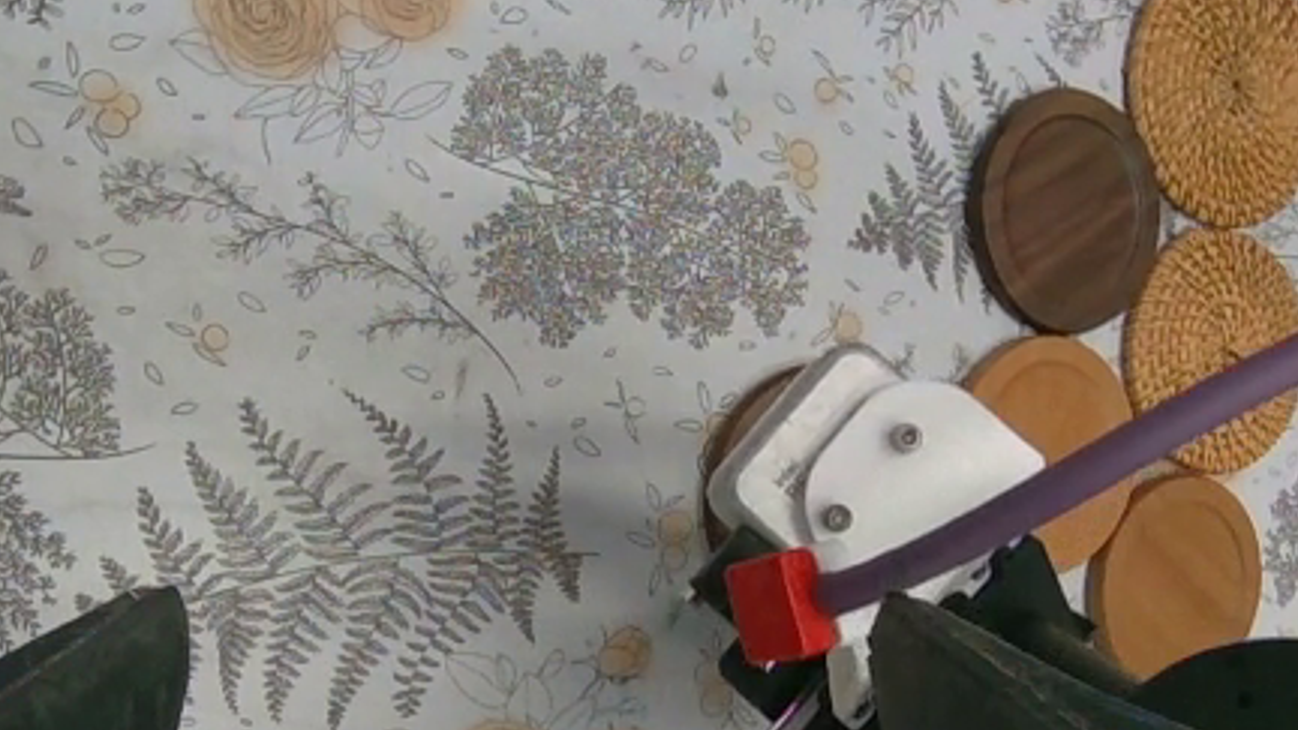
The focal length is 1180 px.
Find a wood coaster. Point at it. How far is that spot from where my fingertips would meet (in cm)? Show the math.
Where the fingertips would meet: pixel (530, 622), depth: about 14.9 cm
Wood coaster: pixel (1068, 190), depth: about 43.3 cm
Forward = object depth - fingertip depth = 43.3 - 14.9 = 28.4 cm
Right of the fingertips: about 19.6 cm
Down from the fingertips: about -12.5 cm
Total distance = sqrt(forward^2 + right^2 + down^2) = sqrt(28.4^2 + 19.6^2 + (-12.5)^2) = 36.7 cm
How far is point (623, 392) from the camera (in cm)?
37.5
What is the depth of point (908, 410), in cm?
22.0
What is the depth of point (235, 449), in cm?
33.1
